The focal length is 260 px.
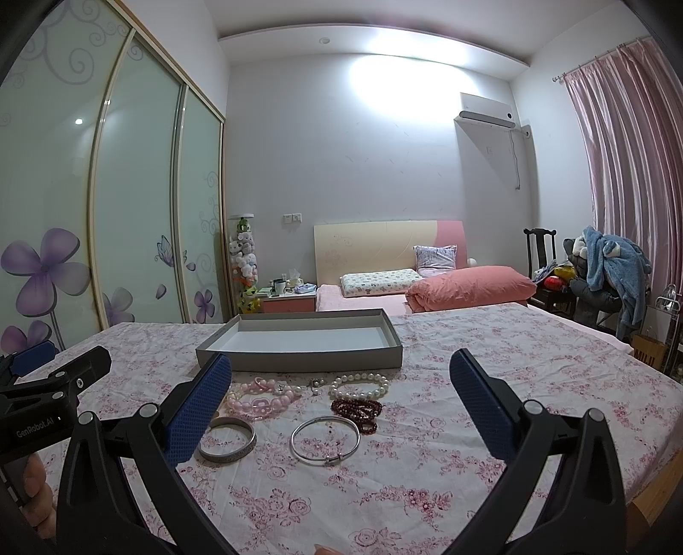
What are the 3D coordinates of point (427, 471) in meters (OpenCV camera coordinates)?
(0.073, 0.164, 0.169)

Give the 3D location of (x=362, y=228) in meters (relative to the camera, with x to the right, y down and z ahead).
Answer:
(0.189, -0.445, 2.363)

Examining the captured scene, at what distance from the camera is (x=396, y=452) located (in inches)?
7.84

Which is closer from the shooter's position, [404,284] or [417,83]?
[404,284]

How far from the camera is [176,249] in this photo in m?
1.50

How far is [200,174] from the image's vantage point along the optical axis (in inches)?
72.08

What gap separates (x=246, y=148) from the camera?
2.26 metres

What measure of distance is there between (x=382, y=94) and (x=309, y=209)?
147.0cm

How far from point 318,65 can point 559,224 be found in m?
3.12

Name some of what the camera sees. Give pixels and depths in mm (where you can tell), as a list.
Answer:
- white pearl bracelet (361, 384)
- brown bag (649, 356)
- white cloth (541, 363): 298 mm
- thin silver bangle (325, 439)

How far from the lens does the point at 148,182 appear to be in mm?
1174

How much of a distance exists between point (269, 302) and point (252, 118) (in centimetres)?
184.0

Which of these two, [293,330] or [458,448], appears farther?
[293,330]

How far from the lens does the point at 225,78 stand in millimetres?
2008

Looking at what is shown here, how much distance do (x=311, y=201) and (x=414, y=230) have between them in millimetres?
993

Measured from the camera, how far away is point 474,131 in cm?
233.1

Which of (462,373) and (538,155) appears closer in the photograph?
(462,373)

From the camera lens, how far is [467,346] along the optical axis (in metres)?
0.41
